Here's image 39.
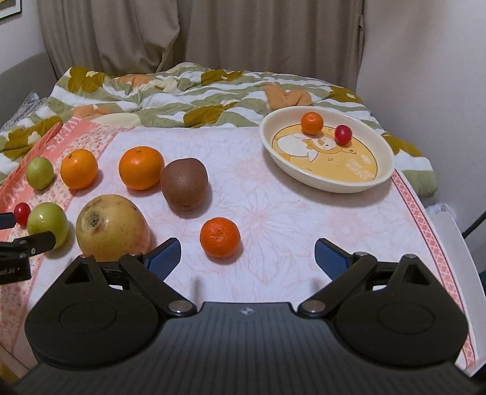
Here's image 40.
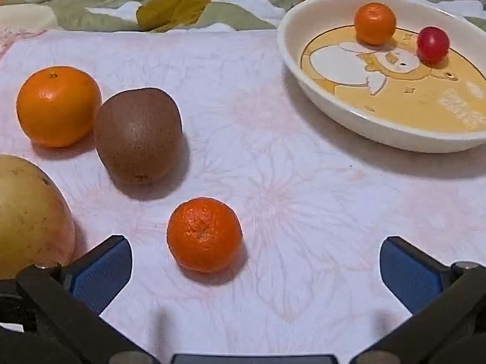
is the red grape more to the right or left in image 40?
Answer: right
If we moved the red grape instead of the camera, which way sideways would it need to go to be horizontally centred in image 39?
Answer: left
